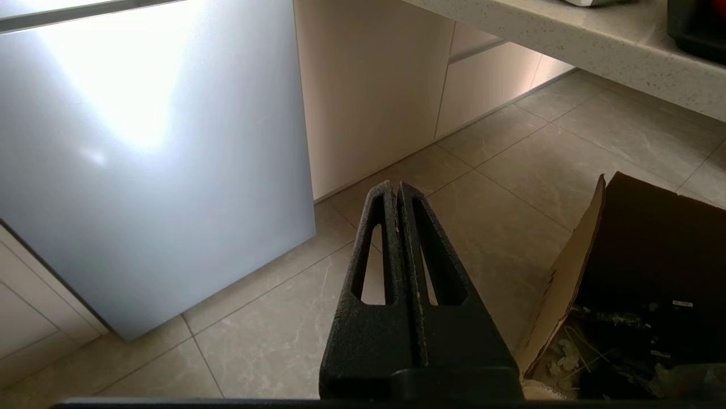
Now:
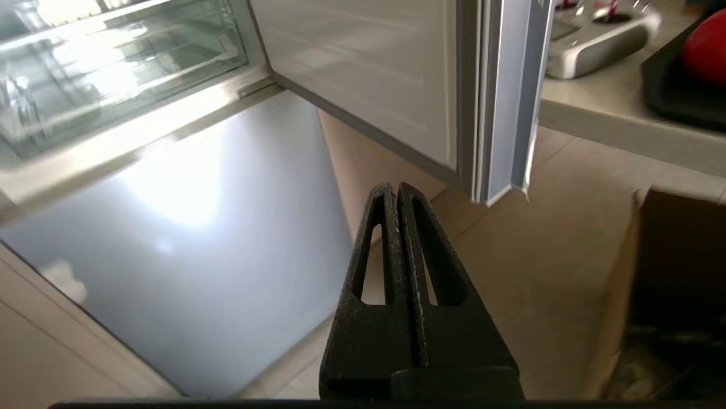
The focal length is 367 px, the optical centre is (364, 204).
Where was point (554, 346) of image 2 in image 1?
[496, 316]
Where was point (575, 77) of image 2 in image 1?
[592, 6]
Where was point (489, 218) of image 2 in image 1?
[453, 188]
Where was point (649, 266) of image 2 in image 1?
[597, 251]
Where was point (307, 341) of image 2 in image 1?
[247, 281]
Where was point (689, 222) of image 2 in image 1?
[645, 211]
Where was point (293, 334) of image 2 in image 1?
[233, 272]
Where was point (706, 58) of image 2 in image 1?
out of view
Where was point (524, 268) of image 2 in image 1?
[479, 240]
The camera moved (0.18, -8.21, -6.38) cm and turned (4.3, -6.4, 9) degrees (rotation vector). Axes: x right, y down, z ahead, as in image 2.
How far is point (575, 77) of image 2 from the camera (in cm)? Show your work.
Same point in image 1: (592, 6)
Lens distortion: small
Without the rotation = (592, 6) rotated by (-4.3, 6.4, -9) degrees = (608, -10)
Parallax in y = -10 - 77 = -87 px
Pixels from centre = -10 - 204 = -214 px
Depth = (focal length * move down - pixels from centre * move ahead) / parallax = (367 * (-8.21) - (-214) * (-6.38)) / (-87) = (-3013.07 - 1365.32) / (-87) = -4378.39 / (-87) = 50.3 cm
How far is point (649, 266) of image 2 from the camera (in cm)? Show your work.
Same point in image 1: (597, 251)
Lens distortion: small
Without the rotation = (597, 251) rotated by (-4.3, 6.4, -9) degrees = (669, 240)
Parallax in y = 240 - 266 = -26 px
Pixels from centre = 240 - 204 = 36 px
Depth = (focal length * move down - pixels from centre * move ahead) / parallax = (367 * (-8.21) - 36 * (-6.38)) / (-26) = (-3013.07 - (-229.68)) / (-26) = -2783.39 / (-26) = 107.1 cm
